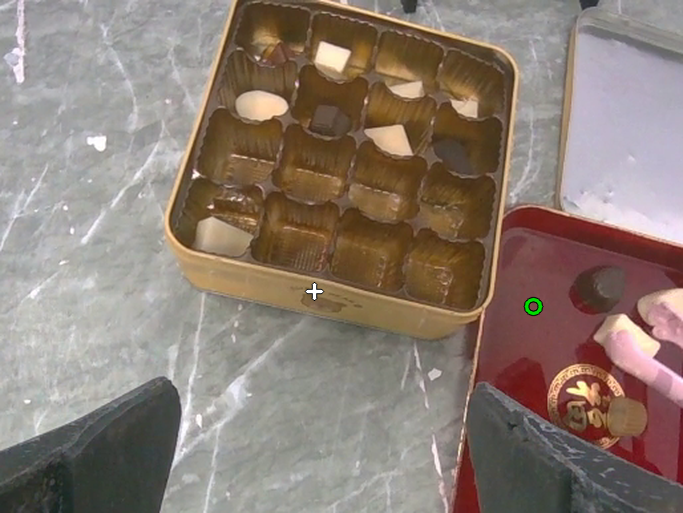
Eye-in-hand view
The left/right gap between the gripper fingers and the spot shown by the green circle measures 13 cm right.
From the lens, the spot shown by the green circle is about 38 cm away.
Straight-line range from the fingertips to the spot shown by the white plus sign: 17 cm.
